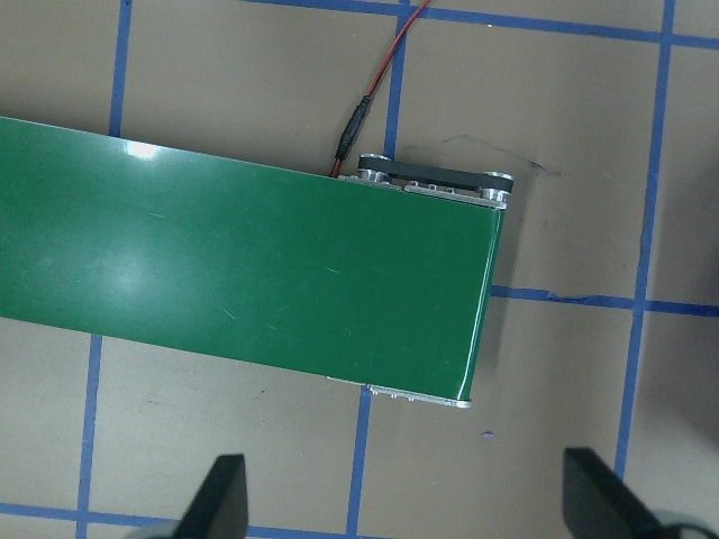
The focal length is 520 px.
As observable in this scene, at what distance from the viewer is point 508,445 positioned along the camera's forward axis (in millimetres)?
474

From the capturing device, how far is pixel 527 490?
1.562ft

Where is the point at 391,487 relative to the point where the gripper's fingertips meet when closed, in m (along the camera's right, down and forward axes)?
(0.012, 0.143, 0.314)

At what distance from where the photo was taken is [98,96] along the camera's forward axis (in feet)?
1.490

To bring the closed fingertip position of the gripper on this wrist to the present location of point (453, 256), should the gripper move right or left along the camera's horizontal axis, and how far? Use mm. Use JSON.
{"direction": "right", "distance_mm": 56}

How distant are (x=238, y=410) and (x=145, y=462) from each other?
0.097 m

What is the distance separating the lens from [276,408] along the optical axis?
0.468m

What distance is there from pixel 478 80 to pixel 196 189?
261 mm

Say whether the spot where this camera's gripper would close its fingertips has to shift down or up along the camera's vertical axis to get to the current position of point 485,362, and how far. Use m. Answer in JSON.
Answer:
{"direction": "down", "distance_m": 0.027}

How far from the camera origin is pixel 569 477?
14.1cm

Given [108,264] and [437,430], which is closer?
[108,264]

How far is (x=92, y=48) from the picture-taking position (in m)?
0.453

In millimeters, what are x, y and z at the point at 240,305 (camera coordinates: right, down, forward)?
(-96, 30, 396)

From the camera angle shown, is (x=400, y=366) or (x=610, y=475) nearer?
(x=610, y=475)

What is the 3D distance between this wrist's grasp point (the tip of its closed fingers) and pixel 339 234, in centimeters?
25.2

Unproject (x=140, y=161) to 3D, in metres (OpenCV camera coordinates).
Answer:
(-0.170, -0.079, 0.391)

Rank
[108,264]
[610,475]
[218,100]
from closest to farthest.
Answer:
[610,475] → [108,264] → [218,100]

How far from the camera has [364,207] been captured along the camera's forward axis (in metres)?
0.394

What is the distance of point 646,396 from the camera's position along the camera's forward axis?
0.475 m

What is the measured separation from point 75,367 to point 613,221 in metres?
0.501

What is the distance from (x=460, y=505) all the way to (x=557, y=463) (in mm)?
98

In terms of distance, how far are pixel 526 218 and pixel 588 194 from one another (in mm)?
60

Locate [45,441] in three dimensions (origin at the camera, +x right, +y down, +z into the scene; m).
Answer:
(-0.289, 0.159, 0.465)

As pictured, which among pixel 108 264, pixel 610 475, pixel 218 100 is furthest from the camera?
pixel 218 100

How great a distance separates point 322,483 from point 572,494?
37.2 centimetres

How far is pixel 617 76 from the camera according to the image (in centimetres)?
46.3

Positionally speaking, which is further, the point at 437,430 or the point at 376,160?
the point at 437,430
